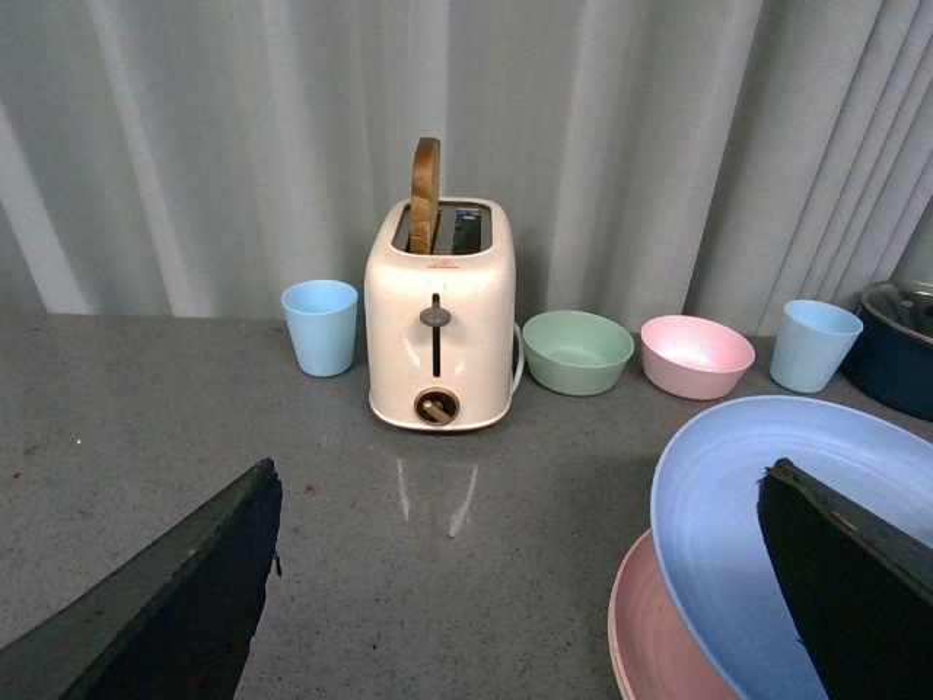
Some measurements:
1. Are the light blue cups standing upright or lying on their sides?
Standing upright
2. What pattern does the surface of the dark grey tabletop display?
A fine speckled pattern
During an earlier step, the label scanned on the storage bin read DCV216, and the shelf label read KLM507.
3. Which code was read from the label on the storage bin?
DCV216
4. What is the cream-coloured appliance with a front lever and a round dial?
A toaster
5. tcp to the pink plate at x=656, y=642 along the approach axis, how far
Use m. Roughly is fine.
0.15 m
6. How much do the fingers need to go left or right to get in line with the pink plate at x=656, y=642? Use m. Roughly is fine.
Right 0.11 m
